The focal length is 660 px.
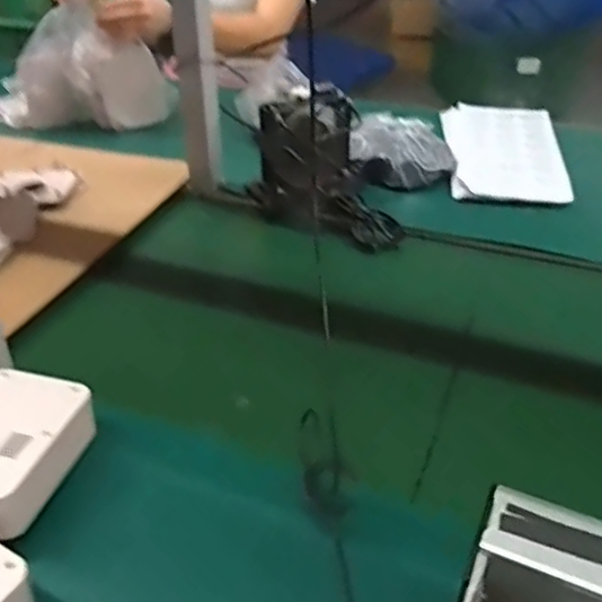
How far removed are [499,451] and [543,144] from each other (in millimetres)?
592

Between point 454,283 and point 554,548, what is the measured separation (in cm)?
46.5

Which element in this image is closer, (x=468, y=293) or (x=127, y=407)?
(x=127, y=407)

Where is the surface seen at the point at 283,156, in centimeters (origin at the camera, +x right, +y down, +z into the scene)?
(-2.3, -19.2, 87.2)

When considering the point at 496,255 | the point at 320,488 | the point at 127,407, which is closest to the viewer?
the point at 320,488

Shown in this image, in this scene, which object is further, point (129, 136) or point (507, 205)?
point (129, 136)

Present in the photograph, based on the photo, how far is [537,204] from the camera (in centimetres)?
87.5

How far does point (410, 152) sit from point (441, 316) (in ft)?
1.029

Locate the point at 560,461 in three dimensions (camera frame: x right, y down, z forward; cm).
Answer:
(21.0, 13.0, 55.4)

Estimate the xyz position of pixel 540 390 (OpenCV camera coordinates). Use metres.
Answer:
(0.221, 0.082, 0.628)

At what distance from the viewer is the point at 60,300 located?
727 mm

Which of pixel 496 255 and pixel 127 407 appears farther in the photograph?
pixel 496 255

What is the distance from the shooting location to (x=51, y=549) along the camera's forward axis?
1.554ft

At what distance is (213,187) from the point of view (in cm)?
91.0

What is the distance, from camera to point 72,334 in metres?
0.666

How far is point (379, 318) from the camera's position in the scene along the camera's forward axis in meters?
0.705

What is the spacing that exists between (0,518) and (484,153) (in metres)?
0.795

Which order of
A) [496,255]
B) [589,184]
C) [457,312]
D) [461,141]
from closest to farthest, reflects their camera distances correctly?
[457,312] < [496,255] < [589,184] < [461,141]

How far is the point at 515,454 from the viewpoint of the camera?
1.848ft

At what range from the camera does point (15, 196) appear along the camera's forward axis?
87.5cm

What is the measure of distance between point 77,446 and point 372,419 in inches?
9.81

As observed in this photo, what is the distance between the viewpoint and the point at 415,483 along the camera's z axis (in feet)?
1.772

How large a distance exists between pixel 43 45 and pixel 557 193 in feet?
2.669
